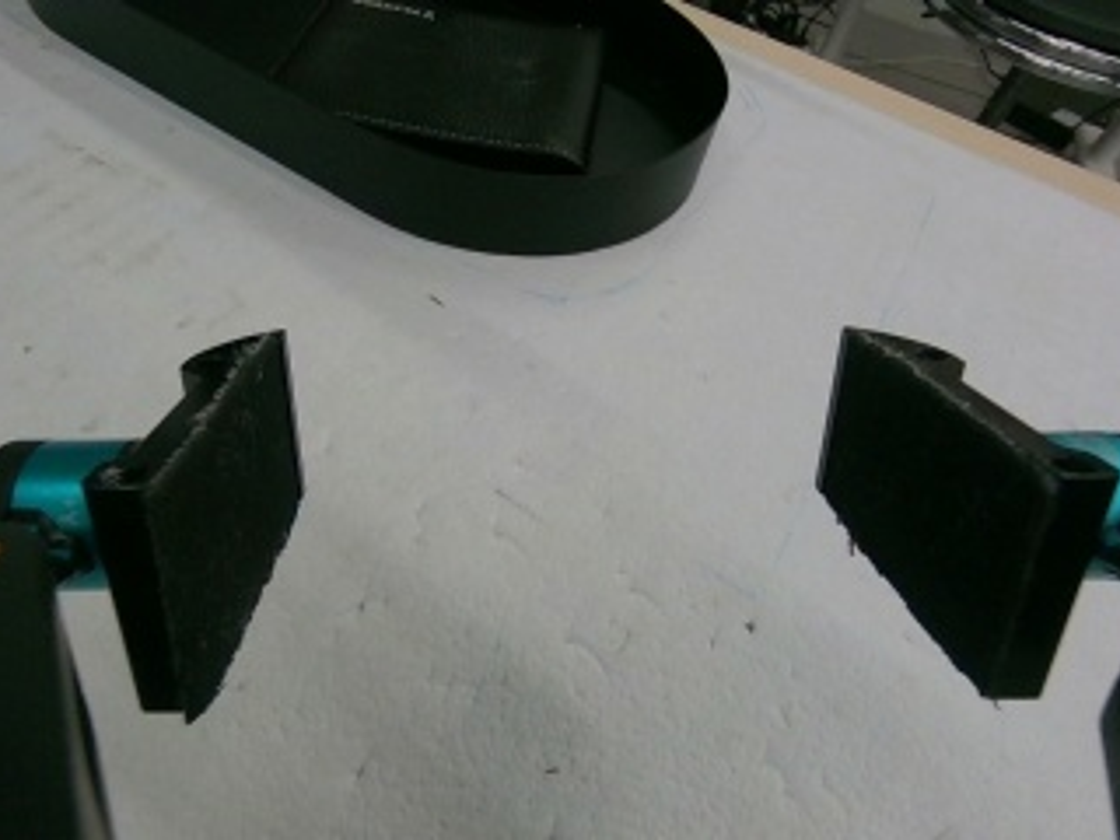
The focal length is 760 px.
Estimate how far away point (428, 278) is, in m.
0.227
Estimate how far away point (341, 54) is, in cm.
27.1
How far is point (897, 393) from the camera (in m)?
0.095
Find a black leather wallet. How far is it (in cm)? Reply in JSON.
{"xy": [467, 78], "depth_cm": 26.7}
